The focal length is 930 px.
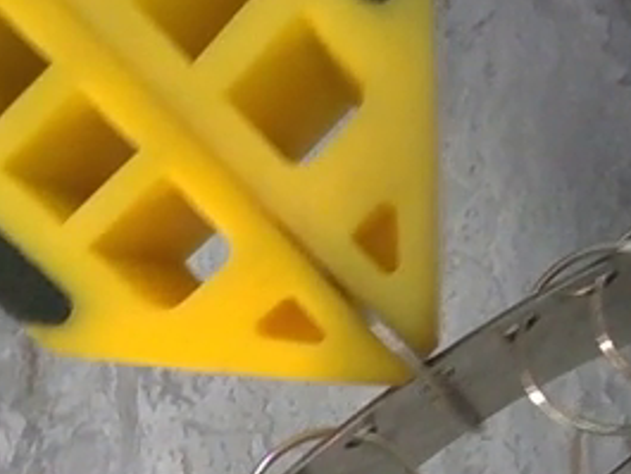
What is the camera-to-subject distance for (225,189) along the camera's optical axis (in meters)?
0.09

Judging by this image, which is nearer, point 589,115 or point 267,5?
point 267,5

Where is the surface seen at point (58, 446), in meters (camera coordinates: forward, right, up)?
(0.301, -0.086, -0.070)

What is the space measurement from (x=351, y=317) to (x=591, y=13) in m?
0.27

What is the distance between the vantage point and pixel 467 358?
0.12 m

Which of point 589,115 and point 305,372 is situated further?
point 589,115

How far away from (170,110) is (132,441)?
0.23m

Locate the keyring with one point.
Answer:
[496,365]

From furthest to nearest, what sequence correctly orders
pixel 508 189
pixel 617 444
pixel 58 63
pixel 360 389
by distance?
1. pixel 508 189
2. pixel 360 389
3. pixel 617 444
4. pixel 58 63

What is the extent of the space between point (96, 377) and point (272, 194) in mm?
240

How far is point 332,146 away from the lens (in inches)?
3.47

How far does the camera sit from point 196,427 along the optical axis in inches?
11.50

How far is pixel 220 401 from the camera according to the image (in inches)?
11.61

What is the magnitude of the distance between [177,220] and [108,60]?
0.02 m

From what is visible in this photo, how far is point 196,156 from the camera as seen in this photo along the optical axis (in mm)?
87

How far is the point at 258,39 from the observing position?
0.280 feet

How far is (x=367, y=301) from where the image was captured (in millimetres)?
91

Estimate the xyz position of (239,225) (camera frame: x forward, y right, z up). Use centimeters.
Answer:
(8.8, -0.7, 0.1)
